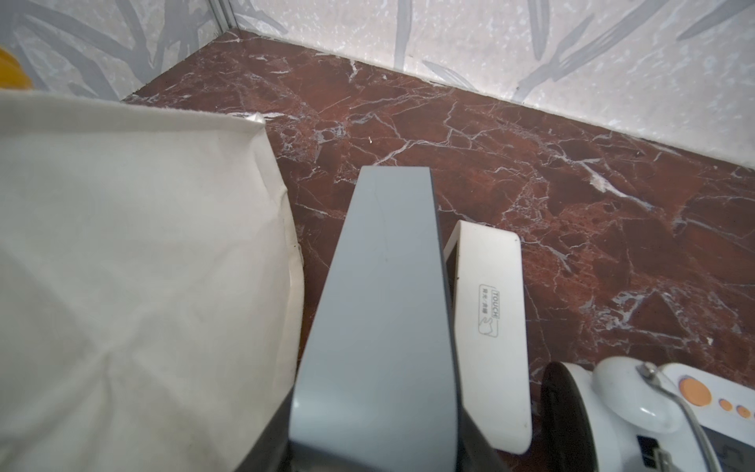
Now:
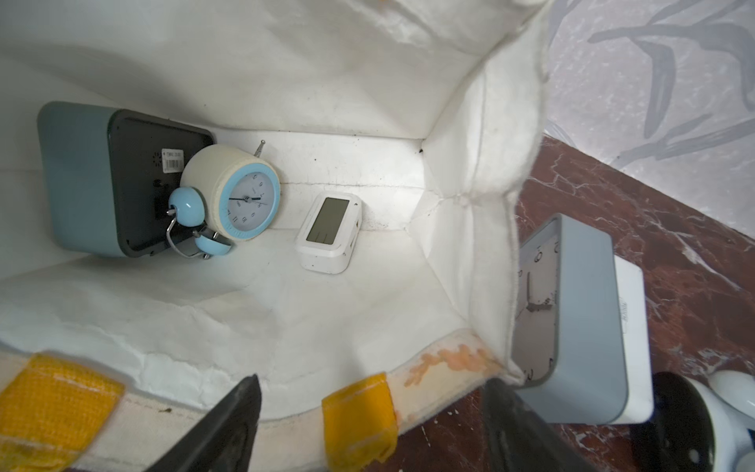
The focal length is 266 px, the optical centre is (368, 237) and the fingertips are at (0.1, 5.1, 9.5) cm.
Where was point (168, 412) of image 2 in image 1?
out of view
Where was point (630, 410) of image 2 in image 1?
[499, 440]
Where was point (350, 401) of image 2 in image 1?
out of view
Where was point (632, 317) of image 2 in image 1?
[507, 309]
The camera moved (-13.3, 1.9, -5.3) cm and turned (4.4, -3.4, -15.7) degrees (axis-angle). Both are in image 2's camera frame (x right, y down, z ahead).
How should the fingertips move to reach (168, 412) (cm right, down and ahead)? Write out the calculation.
Match in image 1: out of view, so can't triangulate
Estimated depth: about 13.2 cm
Right of the camera: about -10.0 cm
Down from the camera: about 8.1 cm
Offset = (right, down, depth) - fingertips = (-10.0, 8.1, 13.2) - (0.1, 5.1, 9.5) = (-10.1, 3.0, 3.7) cm
Between the fingers? no
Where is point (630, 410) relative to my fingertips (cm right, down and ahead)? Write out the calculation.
Match in image 1: (499, 440)
Lens distortion: small
Corrected for the turn = (499, 440) rotated by (-4.4, 3.4, 15.7) degrees = (460, 514)
Shift in x = 460 - 630 = -170 px
Pixels from centre = 460 - 368 = 92 px
Depth = (focal length * move right - pixels from centre * move ahead) / shift = (266 * (-13.3) - 92 * (-5.3)) / (-170) = (-3537.8 - (-487.6)) / (-170) = -3050.2 / (-170) = 17.9 cm
Right of the camera: about 17.7 cm
Down from the camera: about 10.9 cm
Offset = (right, down, depth) - fingertips = (17.7, 10.9, 17.9) - (0.1, 5.1, 9.5) = (17.6, 5.8, 8.4) cm
Between the fingers? no
